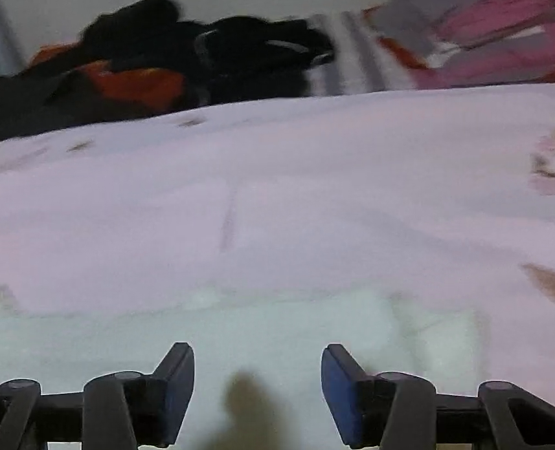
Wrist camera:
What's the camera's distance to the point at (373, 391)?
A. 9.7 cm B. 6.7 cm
A.
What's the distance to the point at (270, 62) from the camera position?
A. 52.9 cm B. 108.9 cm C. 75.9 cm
B.
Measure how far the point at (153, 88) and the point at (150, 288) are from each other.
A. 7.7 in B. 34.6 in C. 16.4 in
B.
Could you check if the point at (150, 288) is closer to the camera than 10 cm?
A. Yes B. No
B.
